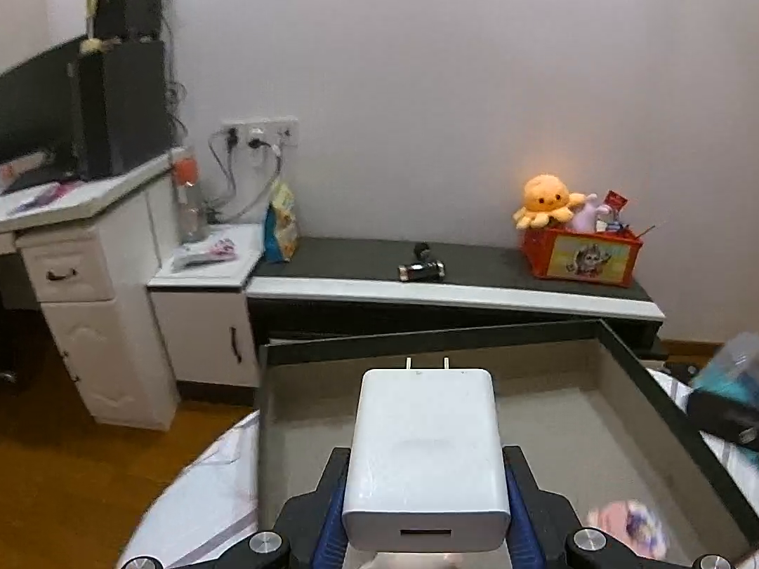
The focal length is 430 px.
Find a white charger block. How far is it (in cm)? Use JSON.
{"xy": [426, 476], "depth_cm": 9.5}
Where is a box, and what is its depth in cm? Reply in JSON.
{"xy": [602, 258], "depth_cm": 118.5}
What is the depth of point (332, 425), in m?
0.308
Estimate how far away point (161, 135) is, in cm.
99.9
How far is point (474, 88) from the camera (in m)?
1.089
